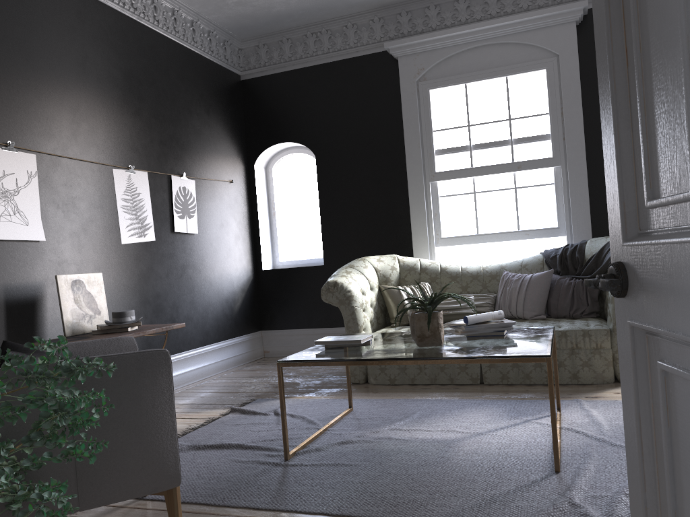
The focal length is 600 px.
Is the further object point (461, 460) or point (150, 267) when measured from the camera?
point (150, 267)

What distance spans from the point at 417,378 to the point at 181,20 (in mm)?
4362

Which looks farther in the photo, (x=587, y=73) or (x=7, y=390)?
(x=587, y=73)

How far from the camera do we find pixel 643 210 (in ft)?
3.91

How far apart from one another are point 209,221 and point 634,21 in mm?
5788

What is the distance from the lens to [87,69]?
4998 mm

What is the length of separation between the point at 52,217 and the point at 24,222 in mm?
271

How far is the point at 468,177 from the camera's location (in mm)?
6425

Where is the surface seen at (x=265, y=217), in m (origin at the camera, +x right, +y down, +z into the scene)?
(-1.02, -0.68, 7.60)

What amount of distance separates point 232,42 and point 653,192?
682cm

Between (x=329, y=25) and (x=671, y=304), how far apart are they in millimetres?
6589

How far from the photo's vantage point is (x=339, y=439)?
3.64 meters

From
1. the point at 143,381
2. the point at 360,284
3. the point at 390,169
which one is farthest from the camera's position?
the point at 390,169

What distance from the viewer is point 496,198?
6.41 m

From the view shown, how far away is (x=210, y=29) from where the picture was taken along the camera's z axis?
6711 millimetres

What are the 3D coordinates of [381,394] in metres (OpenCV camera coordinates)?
(0.29, 1.00, 4.83)

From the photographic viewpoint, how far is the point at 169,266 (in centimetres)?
584

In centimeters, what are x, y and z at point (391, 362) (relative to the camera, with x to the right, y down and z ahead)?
(24, 48, 309)

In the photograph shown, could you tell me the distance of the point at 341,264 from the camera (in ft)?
23.2

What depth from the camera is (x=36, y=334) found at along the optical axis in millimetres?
4329

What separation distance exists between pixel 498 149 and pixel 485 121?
13.3 inches

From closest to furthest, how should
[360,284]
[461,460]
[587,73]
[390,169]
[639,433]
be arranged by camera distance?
1. [639,433]
2. [461,460]
3. [360,284]
4. [587,73]
5. [390,169]

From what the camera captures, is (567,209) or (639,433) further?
(567,209)
